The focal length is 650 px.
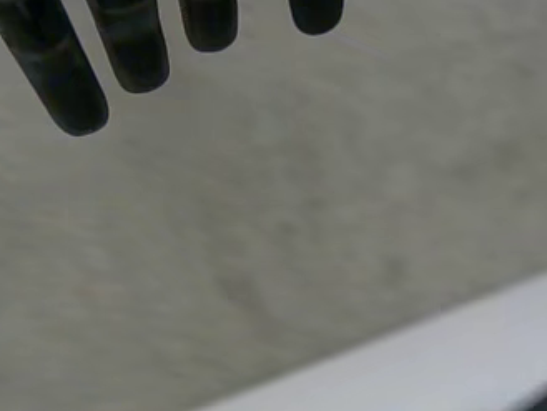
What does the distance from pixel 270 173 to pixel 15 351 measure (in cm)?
29.6

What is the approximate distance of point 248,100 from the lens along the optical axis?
2.231 ft

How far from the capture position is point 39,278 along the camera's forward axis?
2.014ft

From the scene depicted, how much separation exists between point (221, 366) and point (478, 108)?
1.382 ft

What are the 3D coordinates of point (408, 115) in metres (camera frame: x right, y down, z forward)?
(0.152, -0.100, 0.741)

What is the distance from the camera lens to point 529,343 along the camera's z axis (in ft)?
2.135

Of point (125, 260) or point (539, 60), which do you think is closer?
point (125, 260)

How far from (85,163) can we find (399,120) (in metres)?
0.338

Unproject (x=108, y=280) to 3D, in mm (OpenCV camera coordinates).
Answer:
(-155, 72, 633)

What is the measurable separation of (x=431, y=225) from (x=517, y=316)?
144mm

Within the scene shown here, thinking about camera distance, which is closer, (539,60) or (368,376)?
(368,376)

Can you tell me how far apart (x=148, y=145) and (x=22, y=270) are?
163 mm

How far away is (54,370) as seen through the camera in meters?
0.615

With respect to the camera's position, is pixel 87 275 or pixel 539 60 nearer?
pixel 87 275

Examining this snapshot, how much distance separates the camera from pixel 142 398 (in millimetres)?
641

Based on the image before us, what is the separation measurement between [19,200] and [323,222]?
0.976 ft

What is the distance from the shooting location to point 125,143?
64.0cm

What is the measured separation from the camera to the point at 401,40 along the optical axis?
0.738m

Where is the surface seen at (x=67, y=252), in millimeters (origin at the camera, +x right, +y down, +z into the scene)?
(-189, 45, 622)

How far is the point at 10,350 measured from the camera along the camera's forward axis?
1.983ft

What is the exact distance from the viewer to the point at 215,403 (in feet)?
2.158
